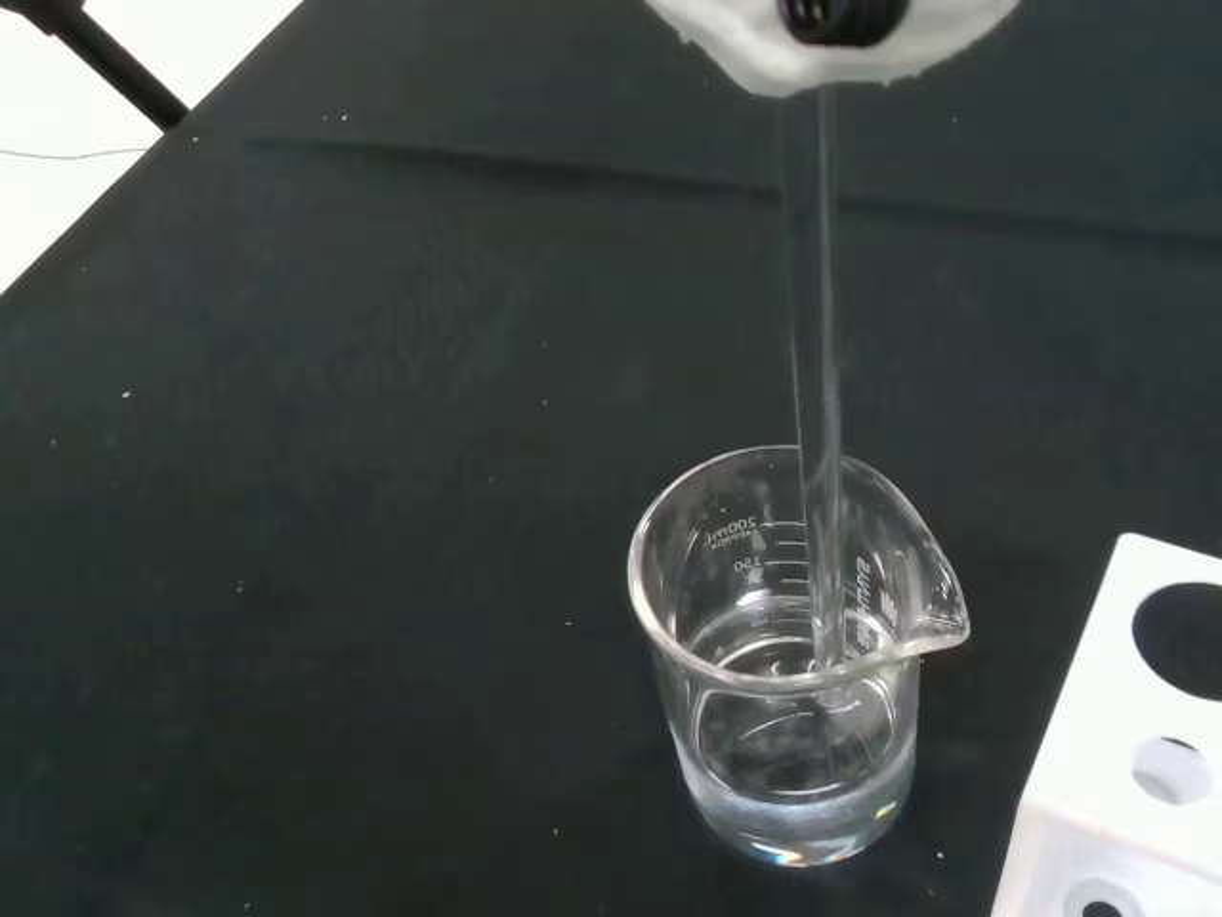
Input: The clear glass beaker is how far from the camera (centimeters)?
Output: 27.2 cm
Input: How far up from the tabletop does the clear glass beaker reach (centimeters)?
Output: 9.9 cm
